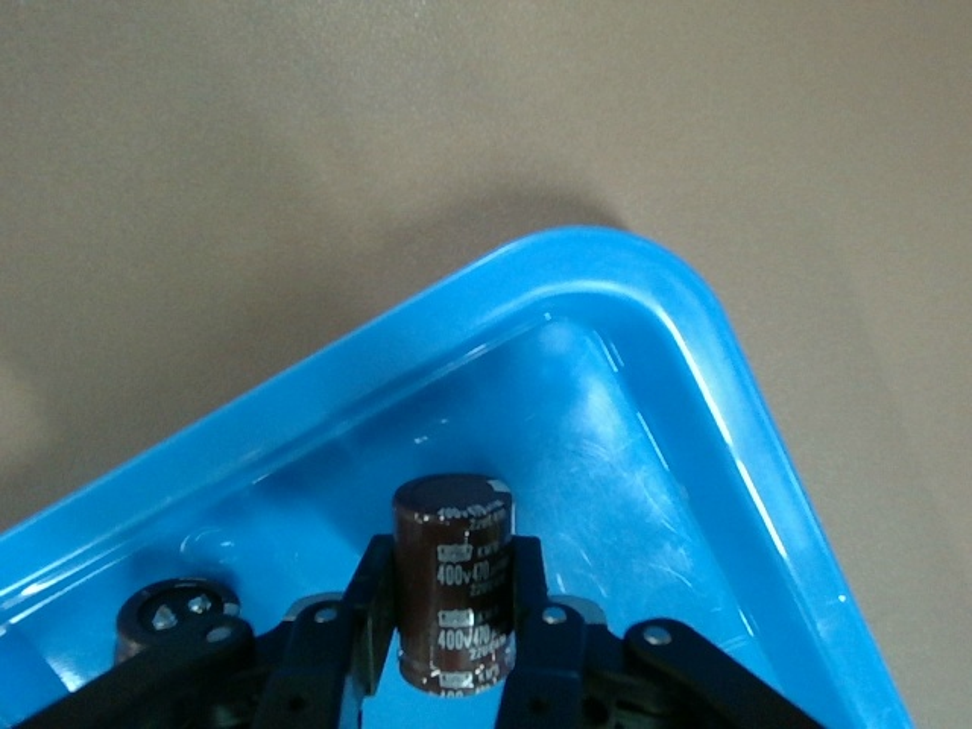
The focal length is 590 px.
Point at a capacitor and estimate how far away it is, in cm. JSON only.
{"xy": [454, 586], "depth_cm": 13.1}
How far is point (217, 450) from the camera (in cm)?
12.8
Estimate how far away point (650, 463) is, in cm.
16.6
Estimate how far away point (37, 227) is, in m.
0.147
